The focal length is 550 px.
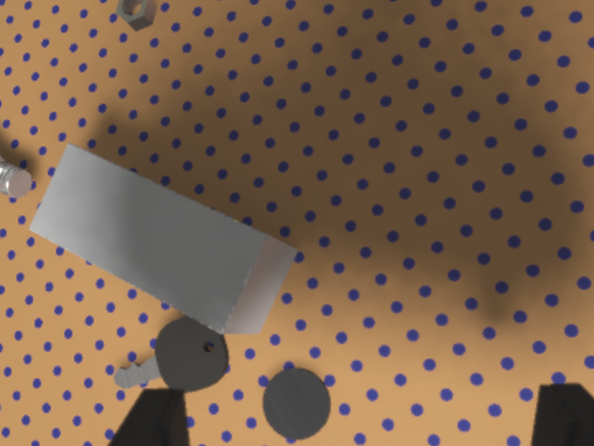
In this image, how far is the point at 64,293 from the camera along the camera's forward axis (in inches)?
8.35

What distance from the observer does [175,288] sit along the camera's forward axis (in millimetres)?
164

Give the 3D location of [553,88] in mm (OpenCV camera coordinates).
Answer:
(80, -41, 175)

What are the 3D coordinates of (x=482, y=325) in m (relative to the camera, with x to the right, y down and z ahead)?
(0.057, 0.032, 0.167)

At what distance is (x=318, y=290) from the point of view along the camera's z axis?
0.603ft

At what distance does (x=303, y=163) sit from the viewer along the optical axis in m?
0.194

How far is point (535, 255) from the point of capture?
0.166 meters

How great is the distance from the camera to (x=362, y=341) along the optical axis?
0.176 metres

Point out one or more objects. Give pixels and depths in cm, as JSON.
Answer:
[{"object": "block", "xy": [163, 242], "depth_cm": 16.8}, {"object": "coin", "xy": [297, 404], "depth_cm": 17.7}, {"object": "nut", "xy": [130, 4], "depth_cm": 22.4}, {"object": "key", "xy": [181, 357], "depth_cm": 18.9}]

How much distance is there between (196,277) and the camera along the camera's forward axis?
6.39 inches

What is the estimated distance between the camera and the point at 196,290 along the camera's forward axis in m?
0.162
